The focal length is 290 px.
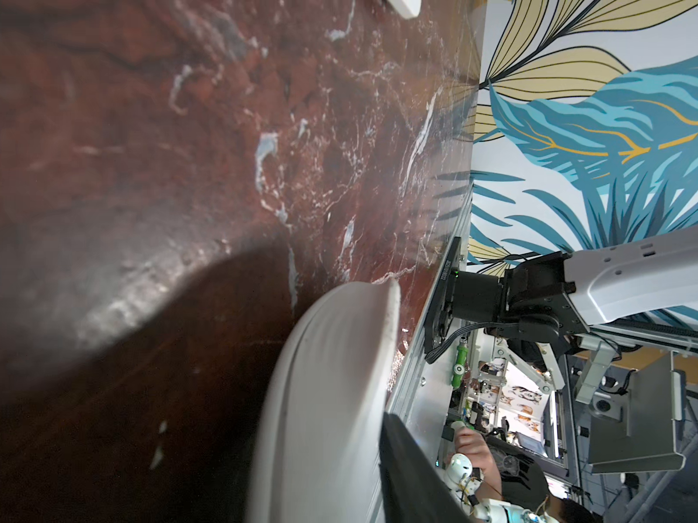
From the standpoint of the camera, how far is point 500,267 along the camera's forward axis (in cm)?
73.7

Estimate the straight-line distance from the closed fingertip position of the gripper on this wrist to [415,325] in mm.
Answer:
232

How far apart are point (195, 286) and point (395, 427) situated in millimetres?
66

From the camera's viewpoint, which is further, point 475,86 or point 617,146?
point 617,146

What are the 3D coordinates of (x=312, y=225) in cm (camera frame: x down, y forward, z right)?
(-1.3, 10.9, -1.4)

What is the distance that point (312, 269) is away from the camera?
11.3 cm

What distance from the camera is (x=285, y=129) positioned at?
0.288 feet

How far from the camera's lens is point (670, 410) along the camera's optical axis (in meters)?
0.59

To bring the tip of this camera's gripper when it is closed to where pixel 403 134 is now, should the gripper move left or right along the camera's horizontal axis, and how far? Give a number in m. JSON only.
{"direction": "right", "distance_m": 0.042}

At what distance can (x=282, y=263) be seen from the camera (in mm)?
96

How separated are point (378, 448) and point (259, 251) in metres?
0.06

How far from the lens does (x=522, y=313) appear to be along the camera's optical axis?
14.26 inches

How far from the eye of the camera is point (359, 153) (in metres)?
0.14

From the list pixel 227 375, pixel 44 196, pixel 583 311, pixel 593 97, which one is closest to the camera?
pixel 44 196

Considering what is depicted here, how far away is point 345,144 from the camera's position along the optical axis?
4.86 inches

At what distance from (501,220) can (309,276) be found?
0.67 meters

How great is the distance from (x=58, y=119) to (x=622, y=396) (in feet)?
3.33

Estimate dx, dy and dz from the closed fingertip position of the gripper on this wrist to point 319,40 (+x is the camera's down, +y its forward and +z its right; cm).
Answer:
(-11.9, 0.2, -0.1)

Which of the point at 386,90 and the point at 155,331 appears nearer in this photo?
the point at 155,331

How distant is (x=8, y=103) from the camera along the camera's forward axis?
0.04 metres

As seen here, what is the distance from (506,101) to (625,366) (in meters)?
0.65

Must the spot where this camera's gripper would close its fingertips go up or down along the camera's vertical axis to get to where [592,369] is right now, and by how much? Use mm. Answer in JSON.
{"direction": "down", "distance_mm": 186}

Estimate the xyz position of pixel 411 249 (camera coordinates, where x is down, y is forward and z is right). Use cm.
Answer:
(-1.0, 25.3, 5.1)

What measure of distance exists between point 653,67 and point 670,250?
34.4cm

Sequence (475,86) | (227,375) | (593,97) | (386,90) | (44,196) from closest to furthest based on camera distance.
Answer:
(44,196), (227,375), (386,90), (475,86), (593,97)

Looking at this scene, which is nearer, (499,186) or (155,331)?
(155,331)

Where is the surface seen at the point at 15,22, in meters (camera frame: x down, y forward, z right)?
(-0.030, 0.035, -0.045)
